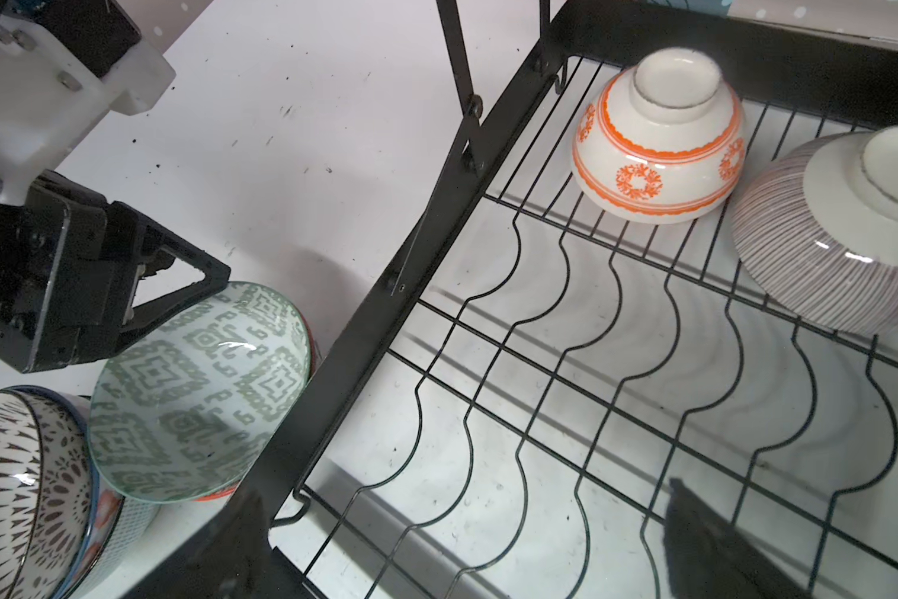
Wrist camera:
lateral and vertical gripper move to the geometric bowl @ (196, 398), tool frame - 16.6cm to the left; 8.6cm down
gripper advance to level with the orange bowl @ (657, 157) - 17.9cm
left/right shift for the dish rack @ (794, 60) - 22.0cm to the right
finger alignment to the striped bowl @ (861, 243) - 19.4cm to the right; 1.5cm up
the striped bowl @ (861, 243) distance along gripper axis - 11.7cm
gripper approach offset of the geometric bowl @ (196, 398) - 13.1cm
